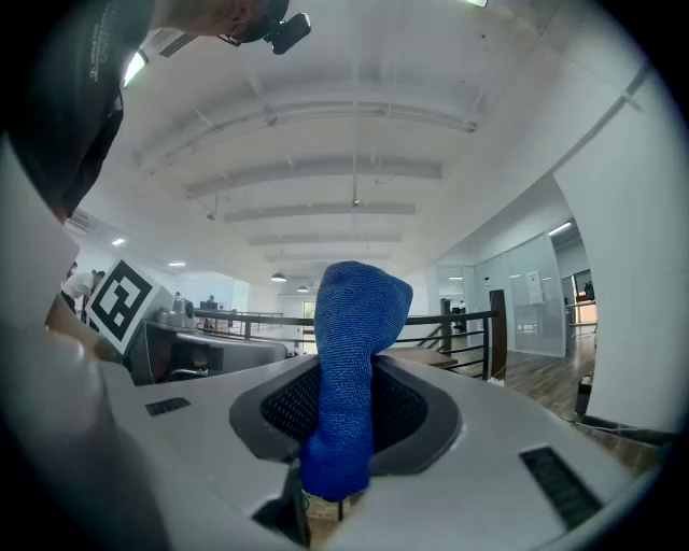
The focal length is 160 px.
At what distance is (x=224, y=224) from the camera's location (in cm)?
410.0

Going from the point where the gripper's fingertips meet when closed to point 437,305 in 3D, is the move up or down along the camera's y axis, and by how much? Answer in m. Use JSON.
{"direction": "down", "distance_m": 0.709}

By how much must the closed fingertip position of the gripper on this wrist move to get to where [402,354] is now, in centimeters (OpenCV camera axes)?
(47.1, 59.2, 110.4)

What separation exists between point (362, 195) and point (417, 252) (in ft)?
6.779

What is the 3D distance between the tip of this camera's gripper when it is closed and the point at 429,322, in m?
1.753

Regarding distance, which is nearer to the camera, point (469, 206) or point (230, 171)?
point (469, 206)

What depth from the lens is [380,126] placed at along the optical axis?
1910 mm

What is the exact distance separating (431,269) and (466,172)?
259.8 cm

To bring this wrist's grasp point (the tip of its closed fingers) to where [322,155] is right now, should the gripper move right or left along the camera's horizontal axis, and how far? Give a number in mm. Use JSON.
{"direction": "left", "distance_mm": 387}

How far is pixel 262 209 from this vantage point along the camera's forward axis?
3845 millimetres

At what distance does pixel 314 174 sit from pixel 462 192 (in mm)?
2545

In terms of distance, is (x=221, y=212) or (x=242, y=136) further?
(x=221, y=212)

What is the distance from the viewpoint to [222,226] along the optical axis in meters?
4.167

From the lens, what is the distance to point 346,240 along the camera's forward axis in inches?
207.32

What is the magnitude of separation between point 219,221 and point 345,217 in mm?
3661

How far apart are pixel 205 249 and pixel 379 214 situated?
16.990 feet

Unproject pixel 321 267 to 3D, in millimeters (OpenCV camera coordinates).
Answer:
(-991, -335, 6799)

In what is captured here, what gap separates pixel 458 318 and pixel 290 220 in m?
4.414

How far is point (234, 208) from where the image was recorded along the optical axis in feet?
11.860

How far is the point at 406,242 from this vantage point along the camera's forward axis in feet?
16.490

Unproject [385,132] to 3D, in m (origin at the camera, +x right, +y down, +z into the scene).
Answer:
(0.633, -2.203, 2.006)

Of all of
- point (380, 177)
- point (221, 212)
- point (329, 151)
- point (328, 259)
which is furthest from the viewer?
point (328, 259)

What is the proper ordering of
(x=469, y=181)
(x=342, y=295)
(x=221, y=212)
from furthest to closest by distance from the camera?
1. (x=221, y=212)
2. (x=469, y=181)
3. (x=342, y=295)

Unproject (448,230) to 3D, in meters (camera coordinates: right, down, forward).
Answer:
(1.864, -0.804, 2.602)

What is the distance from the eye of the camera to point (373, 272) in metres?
0.109

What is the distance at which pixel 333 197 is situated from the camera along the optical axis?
3623 millimetres

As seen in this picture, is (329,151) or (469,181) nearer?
(469,181)
